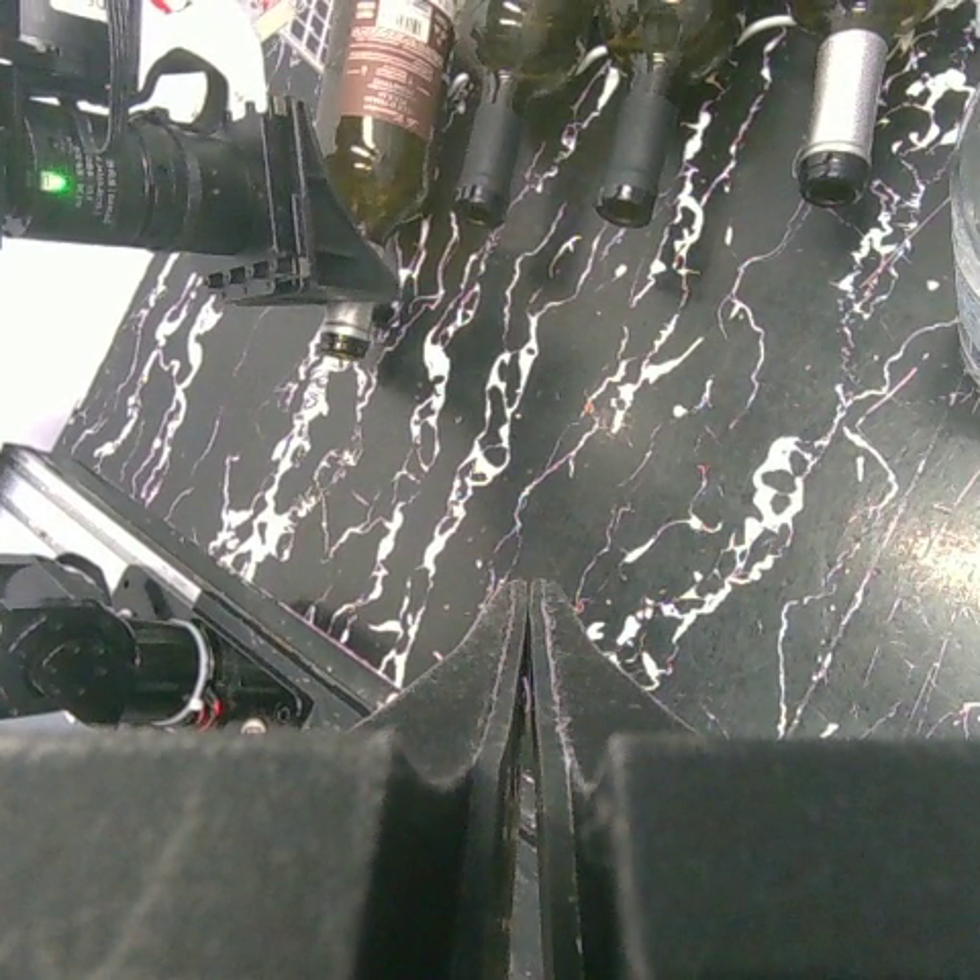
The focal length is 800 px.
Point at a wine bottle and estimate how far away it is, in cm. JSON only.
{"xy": [523, 45], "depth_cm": 42.6}
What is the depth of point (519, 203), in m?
0.48
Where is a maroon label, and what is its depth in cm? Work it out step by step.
Location: (401, 41)
Opposite edges: (348, 53), (442, 73)
Size in pixels = √((442 - 348)² + (73 - 53)²) = 96 px
Physical size ≈ 5.5 cm
Distance from the camera = focal length · physical size / size in pixels = 800 · 5.5 / 96 = 45.8 cm
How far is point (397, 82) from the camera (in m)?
0.46
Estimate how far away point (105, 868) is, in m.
0.03
